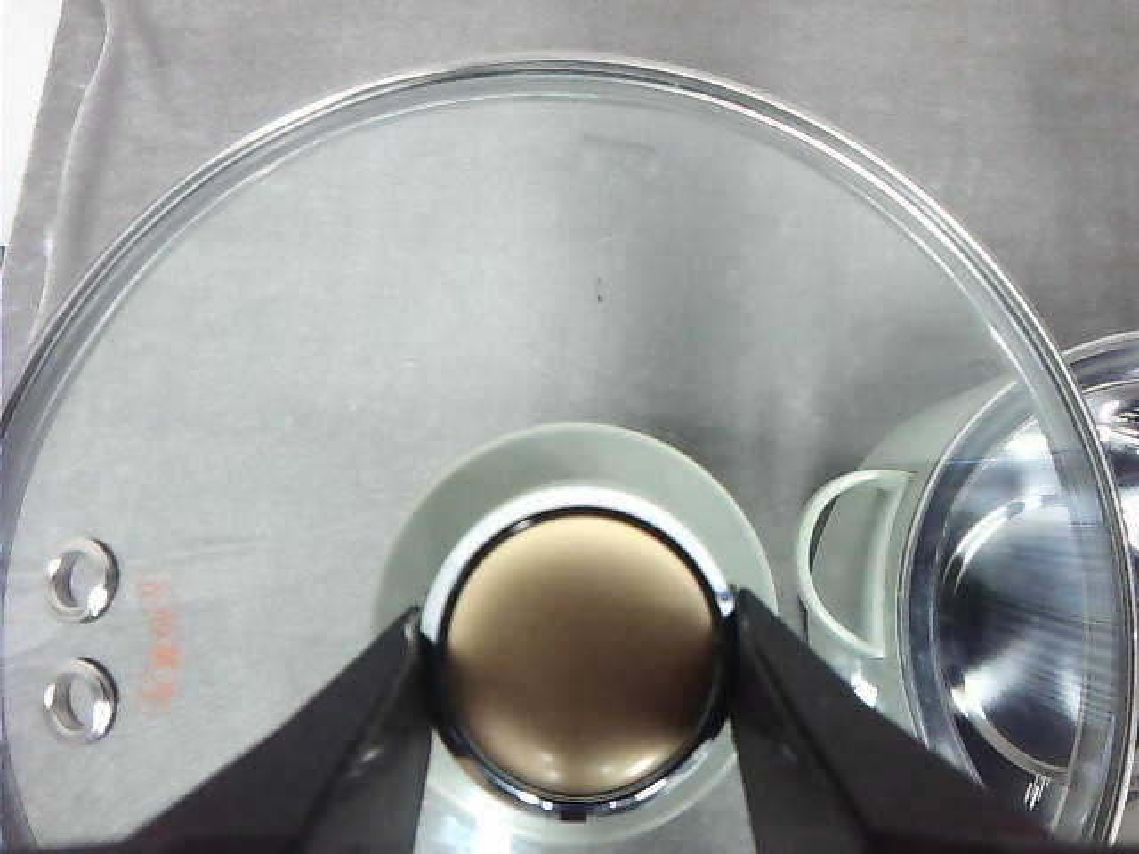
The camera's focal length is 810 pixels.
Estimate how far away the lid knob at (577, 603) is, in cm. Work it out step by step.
Actual size ≈ 4.4 cm
Opposite edges: (560, 816), (588, 485)
Apparent size = √((588 - 560)² + (816 - 485)²) = 332 px
Distance from the camera = focal length × actual size / apparent size = 810 × 4.4 / 332 = 10.7 cm
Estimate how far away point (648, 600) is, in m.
0.112
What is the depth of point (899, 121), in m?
0.501
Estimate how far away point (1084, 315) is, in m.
0.468
